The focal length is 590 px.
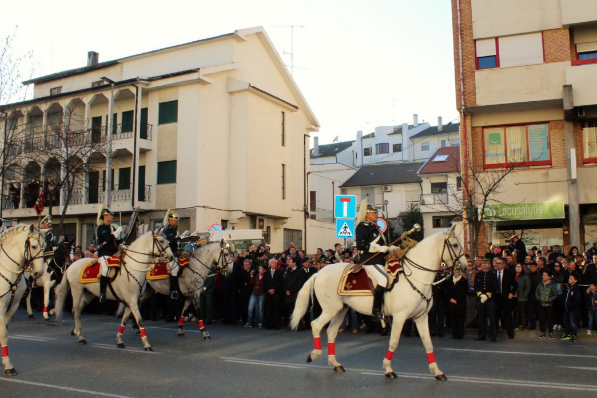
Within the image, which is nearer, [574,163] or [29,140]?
[574,163]

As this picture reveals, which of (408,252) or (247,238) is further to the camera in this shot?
(247,238)

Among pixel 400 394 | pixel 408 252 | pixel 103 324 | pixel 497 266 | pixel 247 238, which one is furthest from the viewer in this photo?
pixel 247 238

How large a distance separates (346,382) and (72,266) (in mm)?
8576

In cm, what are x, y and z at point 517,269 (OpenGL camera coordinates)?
(583, -186, -1555)

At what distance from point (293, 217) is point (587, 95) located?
20.4 meters

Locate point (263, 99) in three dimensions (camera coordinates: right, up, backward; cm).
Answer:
(-210, 599, -3555)

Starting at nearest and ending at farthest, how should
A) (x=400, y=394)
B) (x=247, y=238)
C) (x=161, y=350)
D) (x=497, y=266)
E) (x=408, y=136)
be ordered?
(x=400, y=394) → (x=161, y=350) → (x=497, y=266) → (x=247, y=238) → (x=408, y=136)

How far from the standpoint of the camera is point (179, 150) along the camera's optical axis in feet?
106

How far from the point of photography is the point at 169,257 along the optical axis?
43.8 ft

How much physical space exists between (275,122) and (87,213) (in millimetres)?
12281

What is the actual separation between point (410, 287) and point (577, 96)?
16253 mm

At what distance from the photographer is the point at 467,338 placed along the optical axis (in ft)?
49.5

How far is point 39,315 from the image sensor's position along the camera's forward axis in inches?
804

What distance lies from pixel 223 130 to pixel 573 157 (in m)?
18.8

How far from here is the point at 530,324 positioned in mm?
15414

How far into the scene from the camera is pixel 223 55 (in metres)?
33.8

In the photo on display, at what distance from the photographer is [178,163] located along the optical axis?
32217 millimetres

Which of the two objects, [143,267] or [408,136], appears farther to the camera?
[408,136]

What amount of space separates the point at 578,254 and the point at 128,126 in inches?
1021

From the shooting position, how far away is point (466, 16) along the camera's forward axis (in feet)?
80.9

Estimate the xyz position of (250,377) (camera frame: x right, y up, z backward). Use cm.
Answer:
(-75, -283, -943)

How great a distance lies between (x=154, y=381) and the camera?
9108mm
